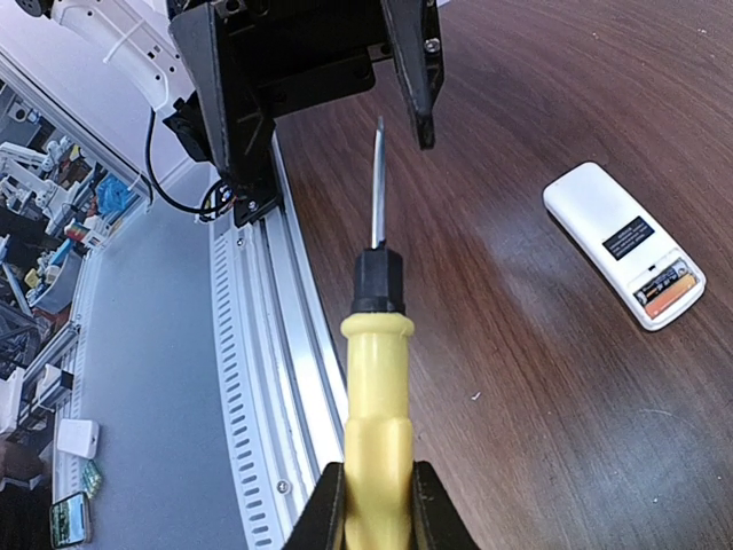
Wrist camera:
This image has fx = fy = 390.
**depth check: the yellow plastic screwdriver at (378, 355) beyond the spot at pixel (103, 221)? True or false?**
False.

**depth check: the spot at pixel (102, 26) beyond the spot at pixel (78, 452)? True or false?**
False.

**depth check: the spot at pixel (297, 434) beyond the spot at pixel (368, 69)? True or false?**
True.

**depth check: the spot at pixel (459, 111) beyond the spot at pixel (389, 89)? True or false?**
False.

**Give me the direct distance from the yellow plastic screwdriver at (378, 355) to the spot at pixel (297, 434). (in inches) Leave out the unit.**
9.1

